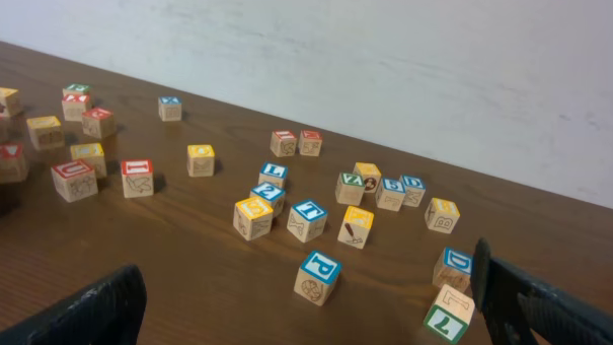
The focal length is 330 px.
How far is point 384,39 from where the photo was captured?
0.537 meters

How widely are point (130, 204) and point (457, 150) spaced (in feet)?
1.739

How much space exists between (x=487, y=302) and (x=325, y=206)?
1.090 feet

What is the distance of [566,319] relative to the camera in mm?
64

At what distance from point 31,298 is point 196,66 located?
0.484 m

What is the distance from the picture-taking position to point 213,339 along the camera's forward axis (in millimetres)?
249

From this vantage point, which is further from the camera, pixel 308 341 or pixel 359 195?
pixel 359 195

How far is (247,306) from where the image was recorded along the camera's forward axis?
0.914 ft

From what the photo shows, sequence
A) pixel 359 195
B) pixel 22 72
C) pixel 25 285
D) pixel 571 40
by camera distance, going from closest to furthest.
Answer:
pixel 25 285 → pixel 359 195 → pixel 571 40 → pixel 22 72

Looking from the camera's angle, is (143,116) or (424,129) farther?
(424,129)

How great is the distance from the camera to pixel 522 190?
1.901ft

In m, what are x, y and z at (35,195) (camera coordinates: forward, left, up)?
(0.338, 0.282, -0.024)

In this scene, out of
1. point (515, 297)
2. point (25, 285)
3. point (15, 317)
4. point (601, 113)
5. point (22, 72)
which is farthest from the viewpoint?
point (22, 72)

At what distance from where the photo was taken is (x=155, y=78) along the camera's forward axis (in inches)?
25.95

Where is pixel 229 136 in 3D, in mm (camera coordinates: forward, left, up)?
(532, 124, 58)

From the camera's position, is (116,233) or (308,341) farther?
(116,233)

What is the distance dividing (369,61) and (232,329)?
462mm

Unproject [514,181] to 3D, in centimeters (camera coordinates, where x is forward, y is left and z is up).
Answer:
(60.0, -38.1, -1.6)

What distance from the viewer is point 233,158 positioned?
0.476m

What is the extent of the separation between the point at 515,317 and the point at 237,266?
0.876 feet

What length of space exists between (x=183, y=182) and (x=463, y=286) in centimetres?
33.4

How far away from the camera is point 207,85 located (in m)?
0.642

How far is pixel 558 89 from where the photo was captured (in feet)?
1.699
